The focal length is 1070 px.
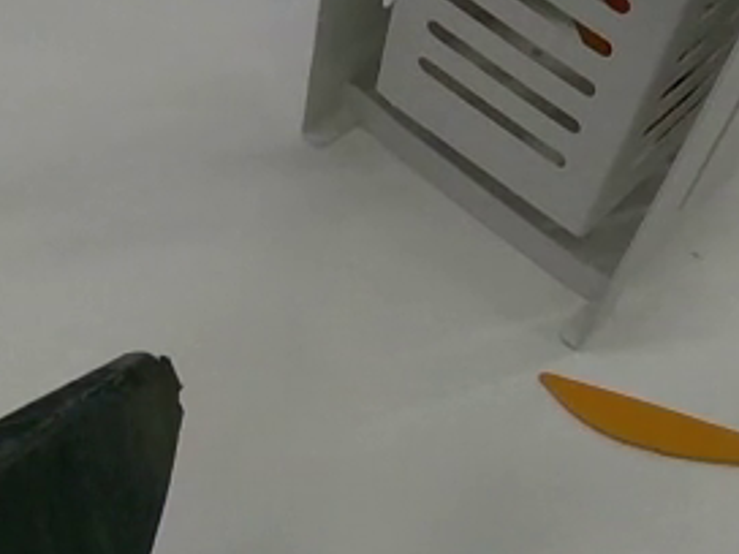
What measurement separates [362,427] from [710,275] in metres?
0.124

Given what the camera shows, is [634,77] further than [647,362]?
No

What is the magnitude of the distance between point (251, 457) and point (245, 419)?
11 mm

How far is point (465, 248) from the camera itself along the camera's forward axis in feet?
1.025

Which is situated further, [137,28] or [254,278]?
[137,28]

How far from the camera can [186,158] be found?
0.318m

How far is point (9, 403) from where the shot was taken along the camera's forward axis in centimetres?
26.4

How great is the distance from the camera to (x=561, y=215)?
28.7 centimetres

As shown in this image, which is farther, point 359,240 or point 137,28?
point 137,28

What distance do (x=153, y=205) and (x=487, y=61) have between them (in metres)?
0.102

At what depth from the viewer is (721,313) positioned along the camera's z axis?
0.312m

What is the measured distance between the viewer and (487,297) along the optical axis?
303 mm

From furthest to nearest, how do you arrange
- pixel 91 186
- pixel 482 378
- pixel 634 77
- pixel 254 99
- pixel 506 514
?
pixel 254 99 → pixel 91 186 → pixel 482 378 → pixel 506 514 → pixel 634 77

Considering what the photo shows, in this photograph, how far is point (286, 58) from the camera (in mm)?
349

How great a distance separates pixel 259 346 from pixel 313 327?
15mm

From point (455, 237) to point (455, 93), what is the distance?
0.047 m

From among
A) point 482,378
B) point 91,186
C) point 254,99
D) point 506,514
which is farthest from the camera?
point 254,99

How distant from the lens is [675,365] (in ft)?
0.977

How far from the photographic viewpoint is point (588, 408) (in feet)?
0.933

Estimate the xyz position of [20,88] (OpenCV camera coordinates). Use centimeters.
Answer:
(-10.1, -5.5, 32.4)

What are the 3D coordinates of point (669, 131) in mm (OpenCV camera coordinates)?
(81, -39, 278)

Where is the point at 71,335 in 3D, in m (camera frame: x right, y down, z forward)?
(-0.073, 0.015, 0.278)

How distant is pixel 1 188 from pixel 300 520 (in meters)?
0.125
